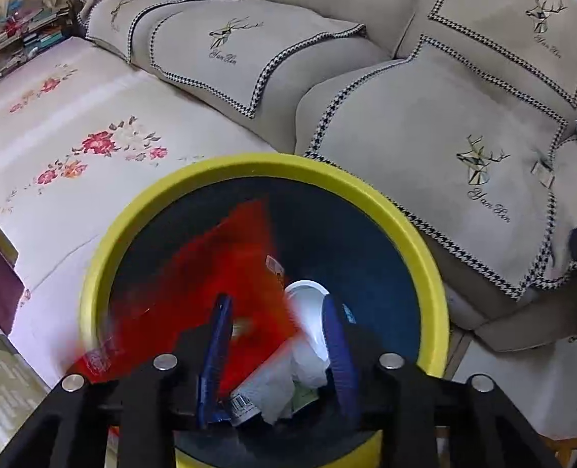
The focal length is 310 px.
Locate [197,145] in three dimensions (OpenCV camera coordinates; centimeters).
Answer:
(-27.1, -26.7, 88.3)

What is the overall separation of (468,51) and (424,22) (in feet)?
0.62

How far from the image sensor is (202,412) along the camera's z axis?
0.212 feet

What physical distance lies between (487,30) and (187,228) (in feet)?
3.51

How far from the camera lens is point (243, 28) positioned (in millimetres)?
775

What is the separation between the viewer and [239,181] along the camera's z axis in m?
0.23

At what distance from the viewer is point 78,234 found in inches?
26.49

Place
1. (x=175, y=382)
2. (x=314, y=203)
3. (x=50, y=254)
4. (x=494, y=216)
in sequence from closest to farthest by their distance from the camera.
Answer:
(x=175, y=382)
(x=314, y=203)
(x=494, y=216)
(x=50, y=254)

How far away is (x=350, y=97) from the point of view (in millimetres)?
651

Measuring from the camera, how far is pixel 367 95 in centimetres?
64.9

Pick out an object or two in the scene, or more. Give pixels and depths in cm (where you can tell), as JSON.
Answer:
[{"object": "white cup", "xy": [309, 300], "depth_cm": 27.6}, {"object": "blurred red wrapper", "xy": [206, 280]}, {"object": "beige sofa", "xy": [455, 133], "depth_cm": 61.7}]

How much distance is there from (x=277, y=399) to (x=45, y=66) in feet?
6.51

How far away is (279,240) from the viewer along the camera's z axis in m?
0.28

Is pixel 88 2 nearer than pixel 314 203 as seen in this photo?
No

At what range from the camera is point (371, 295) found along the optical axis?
0.25m

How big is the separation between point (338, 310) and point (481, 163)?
0.65 metres

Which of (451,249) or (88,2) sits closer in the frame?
(451,249)

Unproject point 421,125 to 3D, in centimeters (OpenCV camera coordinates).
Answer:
(29.9, -24.0, 62.1)
